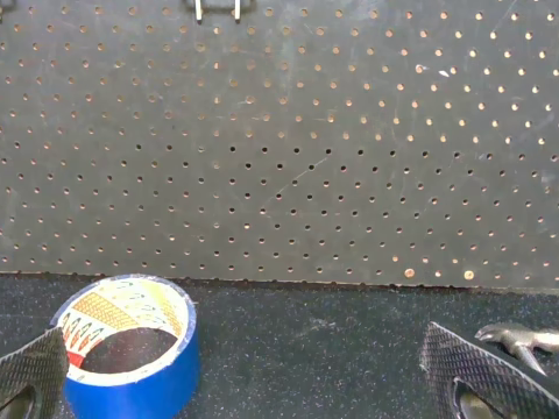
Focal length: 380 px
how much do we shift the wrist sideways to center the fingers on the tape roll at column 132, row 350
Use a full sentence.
The lateral move that lines the hand up with the tape roll at column 132, row 350 is 0.084 m to the left.
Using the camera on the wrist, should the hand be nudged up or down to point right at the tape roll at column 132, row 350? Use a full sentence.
In the wrist camera frame, the gripper points at the tape roll at column 132, row 350 by going down.
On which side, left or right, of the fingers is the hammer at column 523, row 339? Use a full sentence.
Aligning the TCP with the hammer at column 523, row 339 requires a shift to the right.
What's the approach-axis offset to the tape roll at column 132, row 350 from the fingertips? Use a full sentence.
The fingertips would draw even with the tape roll at column 132, row 350 after a forward move of 0.121 m.
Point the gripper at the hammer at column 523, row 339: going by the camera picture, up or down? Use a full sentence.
Seen from the hand camera, aiming at the hammer at column 523, row 339 calls for a shift down.
